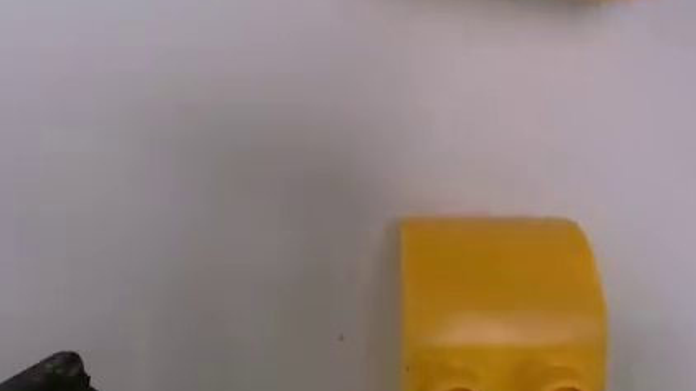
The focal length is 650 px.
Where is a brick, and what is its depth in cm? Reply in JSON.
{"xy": [503, 325], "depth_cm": 9.6}
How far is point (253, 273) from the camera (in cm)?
11.4
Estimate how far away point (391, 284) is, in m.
0.12
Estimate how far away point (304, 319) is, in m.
0.12
